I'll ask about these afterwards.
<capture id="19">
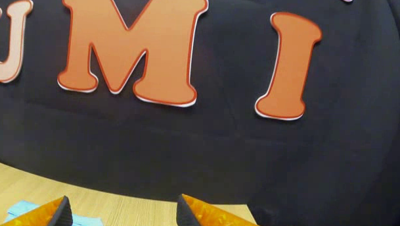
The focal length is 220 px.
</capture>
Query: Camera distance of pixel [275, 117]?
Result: approximately 55.0 cm
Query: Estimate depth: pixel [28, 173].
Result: approximately 51.4 cm
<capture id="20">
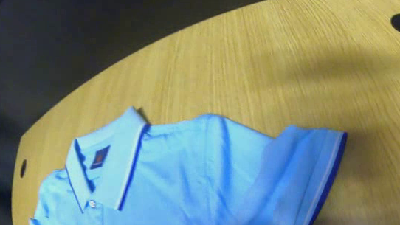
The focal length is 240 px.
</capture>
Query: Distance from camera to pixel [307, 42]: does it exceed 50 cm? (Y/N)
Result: N
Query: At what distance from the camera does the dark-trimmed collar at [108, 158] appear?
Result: approximately 26.1 cm
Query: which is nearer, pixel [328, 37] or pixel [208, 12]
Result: pixel [328, 37]
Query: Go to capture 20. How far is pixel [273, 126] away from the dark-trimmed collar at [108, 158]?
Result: approximately 19.3 cm
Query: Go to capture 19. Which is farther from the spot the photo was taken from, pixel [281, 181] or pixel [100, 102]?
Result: pixel [281, 181]
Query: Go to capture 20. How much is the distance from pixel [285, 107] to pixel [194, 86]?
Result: approximately 10.9 cm
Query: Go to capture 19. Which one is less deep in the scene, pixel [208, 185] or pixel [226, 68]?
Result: pixel [226, 68]
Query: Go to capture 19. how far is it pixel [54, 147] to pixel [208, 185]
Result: approximately 48.4 cm
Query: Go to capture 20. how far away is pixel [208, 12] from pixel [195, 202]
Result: approximately 28.3 cm
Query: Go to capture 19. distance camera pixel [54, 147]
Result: approximately 50.4 cm
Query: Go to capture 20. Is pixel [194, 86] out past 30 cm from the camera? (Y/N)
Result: N
